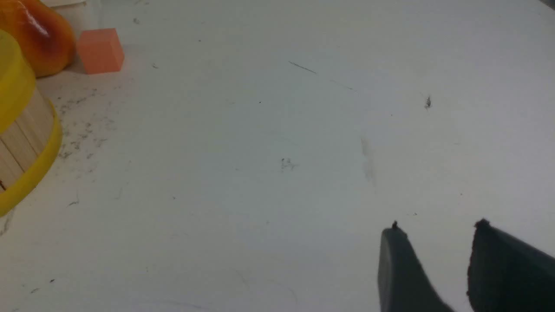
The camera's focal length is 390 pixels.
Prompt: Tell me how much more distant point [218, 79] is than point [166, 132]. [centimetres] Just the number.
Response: 6.2

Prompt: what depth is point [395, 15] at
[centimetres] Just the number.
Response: 50.9

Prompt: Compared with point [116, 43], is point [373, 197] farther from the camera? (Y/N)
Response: N

